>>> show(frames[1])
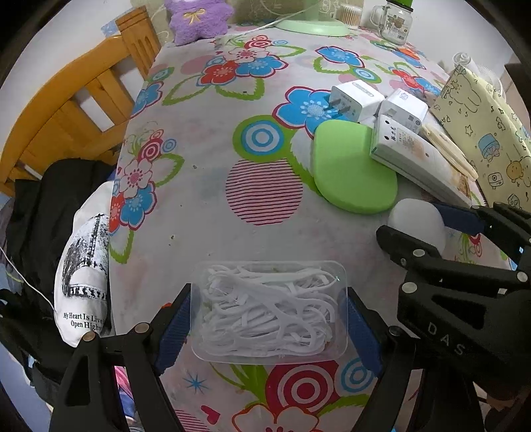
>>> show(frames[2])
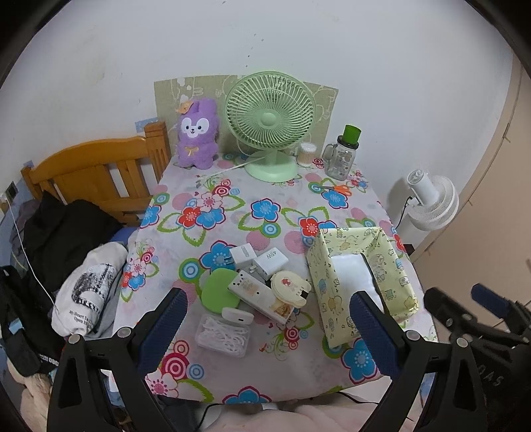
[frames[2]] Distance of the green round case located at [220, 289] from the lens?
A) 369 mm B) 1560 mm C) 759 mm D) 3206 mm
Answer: A
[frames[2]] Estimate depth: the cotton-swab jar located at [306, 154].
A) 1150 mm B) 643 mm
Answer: B
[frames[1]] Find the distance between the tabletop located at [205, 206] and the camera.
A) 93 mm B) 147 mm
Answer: B
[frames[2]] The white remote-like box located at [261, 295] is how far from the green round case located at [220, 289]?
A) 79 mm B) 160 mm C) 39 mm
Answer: A
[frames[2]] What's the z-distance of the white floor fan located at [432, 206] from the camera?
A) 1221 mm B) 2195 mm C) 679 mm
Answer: C
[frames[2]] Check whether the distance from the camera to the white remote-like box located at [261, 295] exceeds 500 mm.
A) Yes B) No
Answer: B
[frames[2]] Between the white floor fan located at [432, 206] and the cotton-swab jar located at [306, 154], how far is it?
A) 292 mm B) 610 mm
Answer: B
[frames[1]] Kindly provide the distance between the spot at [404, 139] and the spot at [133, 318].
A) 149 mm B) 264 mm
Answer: B
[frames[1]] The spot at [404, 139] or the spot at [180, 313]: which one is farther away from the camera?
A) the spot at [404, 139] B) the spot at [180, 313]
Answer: A
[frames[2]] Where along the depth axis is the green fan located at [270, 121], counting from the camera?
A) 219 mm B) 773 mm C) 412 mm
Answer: C
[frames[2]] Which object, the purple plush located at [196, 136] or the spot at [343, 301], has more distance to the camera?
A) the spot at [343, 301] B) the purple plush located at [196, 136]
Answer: B
